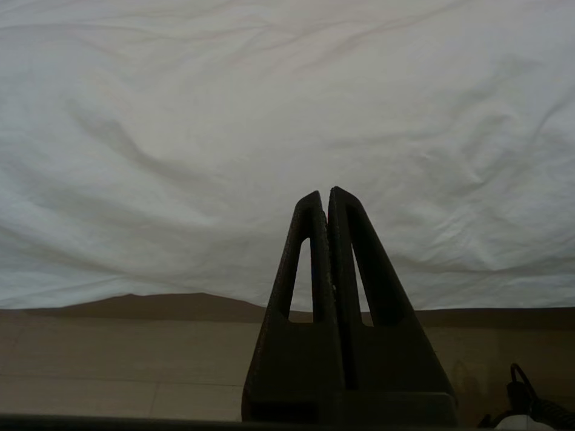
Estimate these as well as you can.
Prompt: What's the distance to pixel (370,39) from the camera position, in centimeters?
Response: 33.8 centimeters

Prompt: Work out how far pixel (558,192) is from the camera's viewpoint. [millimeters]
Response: 323 millimeters

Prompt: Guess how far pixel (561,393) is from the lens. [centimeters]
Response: 70.9 centimeters

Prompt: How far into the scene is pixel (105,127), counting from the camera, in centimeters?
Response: 34.7 centimeters

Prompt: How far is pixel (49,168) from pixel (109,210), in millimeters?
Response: 66 millimeters

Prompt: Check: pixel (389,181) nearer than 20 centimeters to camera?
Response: no

